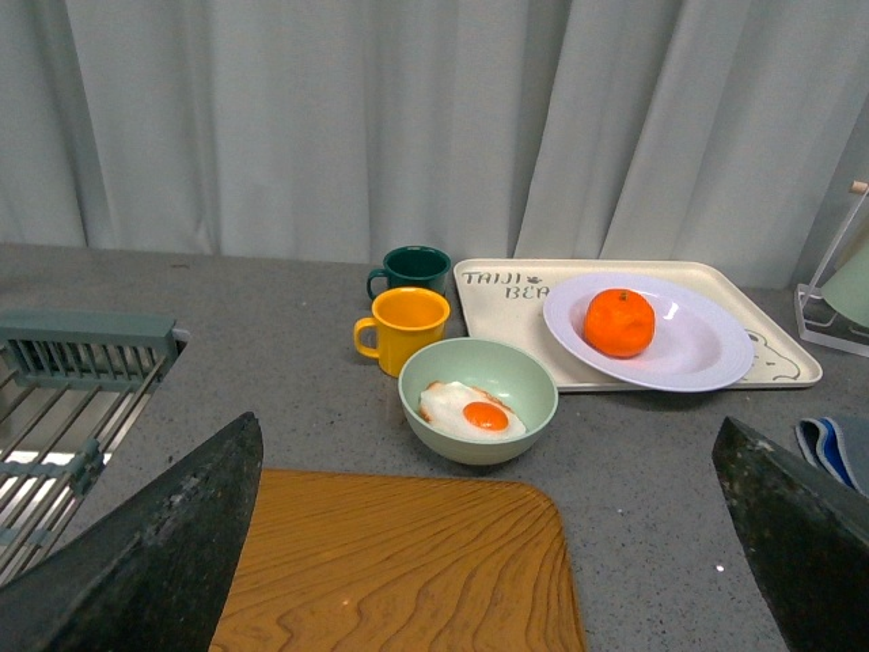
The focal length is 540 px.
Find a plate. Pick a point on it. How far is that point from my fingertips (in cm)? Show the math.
Where the fingertips would meet: pixel (488, 432), depth: about 10.2 cm
Plate: pixel (701, 349), depth: about 61.0 cm
Ahead = object depth - fingertip depth = 61.0 - 10.2 = 50.8 cm
Right of the fingertips: about 29.2 cm
Down from the fingertips: about -0.1 cm
Straight-line distance = sqrt(ahead^2 + right^2 + down^2) = sqrt(50.8^2 + 29.2^2 + (-0.1)^2) = 58.6 cm
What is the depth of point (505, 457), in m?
0.430
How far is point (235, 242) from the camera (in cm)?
73.9
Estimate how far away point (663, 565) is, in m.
0.383
